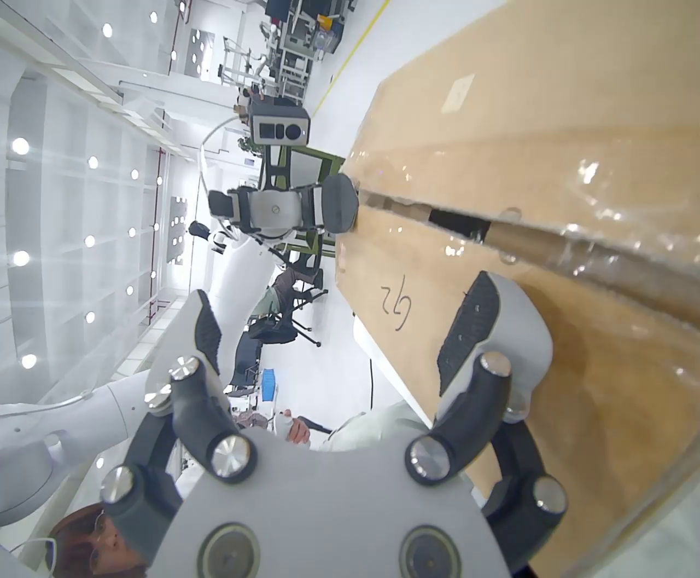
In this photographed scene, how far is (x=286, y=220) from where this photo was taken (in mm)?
285

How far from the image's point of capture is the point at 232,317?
0.42 meters

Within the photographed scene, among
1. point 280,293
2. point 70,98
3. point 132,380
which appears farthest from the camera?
point 70,98

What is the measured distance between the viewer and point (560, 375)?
84mm

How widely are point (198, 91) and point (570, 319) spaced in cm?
671.4

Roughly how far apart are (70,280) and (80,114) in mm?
2924

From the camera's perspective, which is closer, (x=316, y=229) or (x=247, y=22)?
(x=316, y=229)

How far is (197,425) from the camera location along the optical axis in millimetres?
62

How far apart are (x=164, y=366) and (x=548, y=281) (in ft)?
0.45

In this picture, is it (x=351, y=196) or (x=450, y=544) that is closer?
(x=450, y=544)

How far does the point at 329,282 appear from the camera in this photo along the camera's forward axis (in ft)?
8.70

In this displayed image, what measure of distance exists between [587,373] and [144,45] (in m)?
7.96

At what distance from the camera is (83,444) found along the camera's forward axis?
319mm

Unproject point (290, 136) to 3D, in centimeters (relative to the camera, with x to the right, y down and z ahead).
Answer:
(-5.9, -15.8, 29.5)

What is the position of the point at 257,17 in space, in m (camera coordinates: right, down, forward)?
(-1.579, -4.865, 4.634)

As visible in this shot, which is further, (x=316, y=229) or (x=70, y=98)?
(x=70, y=98)

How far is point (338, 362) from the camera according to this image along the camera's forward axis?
7.120 feet

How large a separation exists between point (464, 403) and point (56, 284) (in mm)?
6087

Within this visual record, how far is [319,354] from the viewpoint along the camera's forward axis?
2614 millimetres

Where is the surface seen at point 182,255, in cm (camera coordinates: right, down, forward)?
(-395.2, -46.3, 640.9)

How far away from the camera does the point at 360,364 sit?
1844mm

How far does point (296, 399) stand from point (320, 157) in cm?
269.4

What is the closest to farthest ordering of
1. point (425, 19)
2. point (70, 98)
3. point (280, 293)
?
point (425, 19), point (280, 293), point (70, 98)
